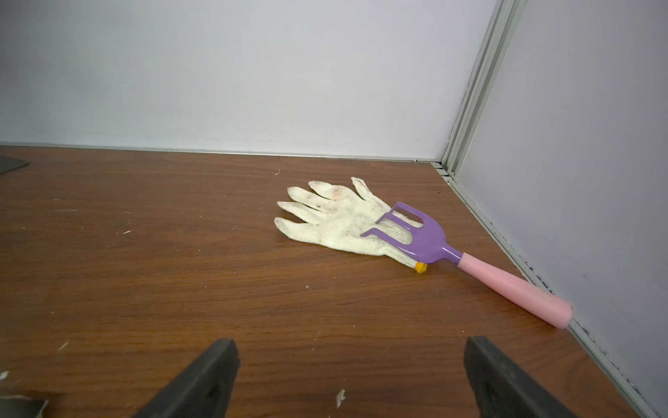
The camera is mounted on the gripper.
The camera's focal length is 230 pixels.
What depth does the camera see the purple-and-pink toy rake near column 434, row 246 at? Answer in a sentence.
It's roughly 27.3 centimeters from the lens.
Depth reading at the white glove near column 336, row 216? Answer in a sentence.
It's 31.6 centimeters away.
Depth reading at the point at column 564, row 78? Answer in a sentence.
I'd say 31.5 centimeters.
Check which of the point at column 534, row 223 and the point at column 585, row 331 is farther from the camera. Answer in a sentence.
The point at column 534, row 223 is the farther one.
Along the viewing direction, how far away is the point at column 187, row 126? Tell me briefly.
41.5 centimeters or so.
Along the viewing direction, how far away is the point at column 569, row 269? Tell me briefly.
Estimated at 30.3 centimeters.
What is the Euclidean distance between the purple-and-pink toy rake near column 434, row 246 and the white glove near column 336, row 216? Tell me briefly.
Around 12.5 centimeters, point to point.
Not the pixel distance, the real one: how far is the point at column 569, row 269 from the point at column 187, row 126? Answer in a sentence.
The distance is about 61.7 centimeters.
